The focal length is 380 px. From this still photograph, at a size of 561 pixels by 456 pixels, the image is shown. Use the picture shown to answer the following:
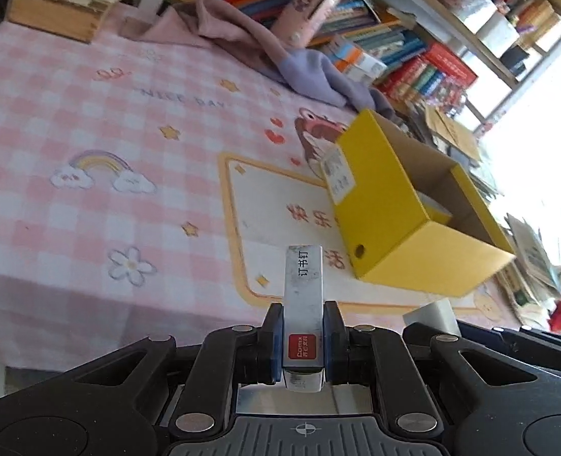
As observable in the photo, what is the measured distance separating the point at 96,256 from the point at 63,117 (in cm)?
17.3

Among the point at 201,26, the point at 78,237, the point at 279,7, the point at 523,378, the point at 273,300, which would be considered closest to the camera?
the point at 523,378

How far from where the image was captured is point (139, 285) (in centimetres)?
28.6

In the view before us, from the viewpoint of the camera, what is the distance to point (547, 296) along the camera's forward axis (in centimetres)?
65.7

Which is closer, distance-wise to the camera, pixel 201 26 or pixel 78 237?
pixel 78 237

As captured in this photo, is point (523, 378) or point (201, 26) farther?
point (201, 26)

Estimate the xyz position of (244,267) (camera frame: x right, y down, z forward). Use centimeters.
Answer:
(-3.4, 3.8, 36.1)

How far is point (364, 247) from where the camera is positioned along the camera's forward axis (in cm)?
44.3

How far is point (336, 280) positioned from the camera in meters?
0.421

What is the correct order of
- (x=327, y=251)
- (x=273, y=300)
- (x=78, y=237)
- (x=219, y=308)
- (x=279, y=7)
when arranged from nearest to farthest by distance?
(x=78, y=237) → (x=219, y=308) → (x=273, y=300) → (x=327, y=251) → (x=279, y=7)

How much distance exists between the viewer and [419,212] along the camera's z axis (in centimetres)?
38.3

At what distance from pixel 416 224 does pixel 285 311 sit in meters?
0.299

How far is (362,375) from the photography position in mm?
91

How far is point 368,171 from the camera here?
1.541 feet

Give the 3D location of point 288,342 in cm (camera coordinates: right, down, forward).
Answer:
(0.2, 3.5, 11.3)

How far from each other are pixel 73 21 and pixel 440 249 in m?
0.568

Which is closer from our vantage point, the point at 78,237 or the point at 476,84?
the point at 78,237

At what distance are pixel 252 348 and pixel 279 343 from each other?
0.012m

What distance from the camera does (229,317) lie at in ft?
1.034

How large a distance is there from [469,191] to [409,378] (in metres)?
0.593

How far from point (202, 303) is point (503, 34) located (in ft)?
3.066

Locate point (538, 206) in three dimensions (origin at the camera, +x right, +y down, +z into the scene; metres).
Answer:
(1.246, -0.100, 1.527)

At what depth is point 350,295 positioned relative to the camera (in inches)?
16.42
